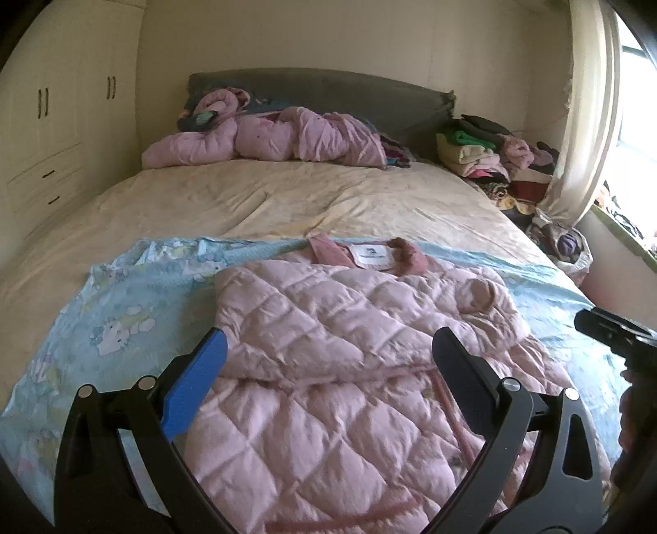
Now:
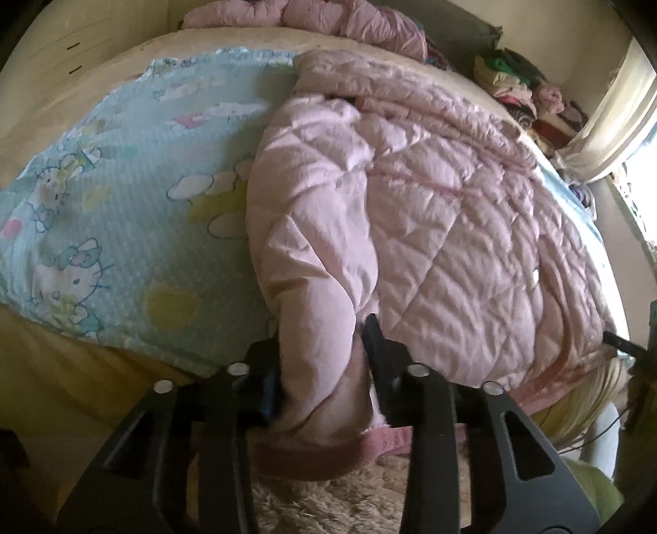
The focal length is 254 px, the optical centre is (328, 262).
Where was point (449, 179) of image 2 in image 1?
[366, 496]
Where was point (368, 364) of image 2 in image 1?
on the gripper
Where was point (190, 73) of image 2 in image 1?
[122, 297]
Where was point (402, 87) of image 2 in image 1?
[318, 358]
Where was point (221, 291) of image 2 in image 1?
out of view
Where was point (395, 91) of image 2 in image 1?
[310, 369]
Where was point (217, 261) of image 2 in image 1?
out of view
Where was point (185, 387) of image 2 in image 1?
on the gripper
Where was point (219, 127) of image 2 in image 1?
hidden
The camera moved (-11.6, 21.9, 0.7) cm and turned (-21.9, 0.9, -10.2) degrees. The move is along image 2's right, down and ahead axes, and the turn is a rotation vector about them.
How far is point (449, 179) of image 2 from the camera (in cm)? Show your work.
Match in image 1: (366, 496)
Lens distortion: too large to triangulate
Depth by eye ≈ 21.1 cm
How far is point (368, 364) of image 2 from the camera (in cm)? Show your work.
Match in image 1: it moves with the camera, so can't triangulate
Depth by eye ≈ 9.1 cm
